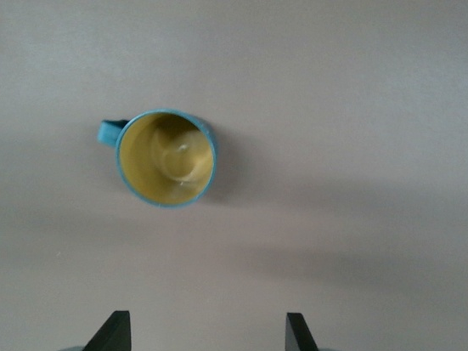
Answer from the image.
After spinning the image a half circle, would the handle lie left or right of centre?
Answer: right
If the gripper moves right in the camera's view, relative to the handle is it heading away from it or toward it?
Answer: away from it
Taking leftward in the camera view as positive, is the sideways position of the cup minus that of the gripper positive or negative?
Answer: positive
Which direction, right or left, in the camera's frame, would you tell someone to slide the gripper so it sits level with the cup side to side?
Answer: left
